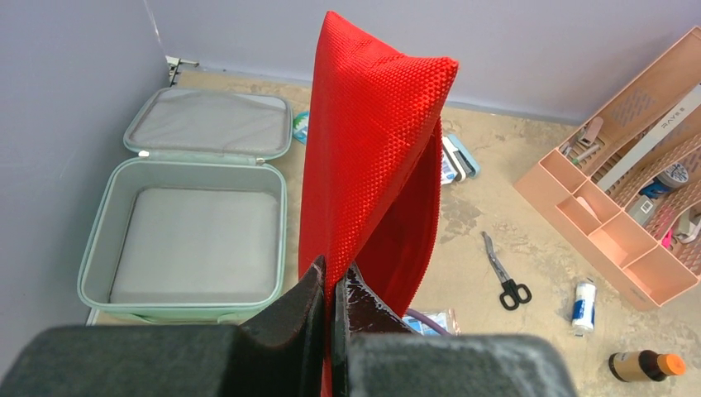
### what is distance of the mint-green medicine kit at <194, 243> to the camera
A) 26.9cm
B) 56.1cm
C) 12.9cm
B

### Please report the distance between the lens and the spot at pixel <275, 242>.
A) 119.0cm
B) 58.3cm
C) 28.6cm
B

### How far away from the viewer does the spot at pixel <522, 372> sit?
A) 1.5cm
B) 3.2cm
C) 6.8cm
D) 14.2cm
B

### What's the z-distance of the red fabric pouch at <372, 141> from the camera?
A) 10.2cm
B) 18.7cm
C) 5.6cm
A

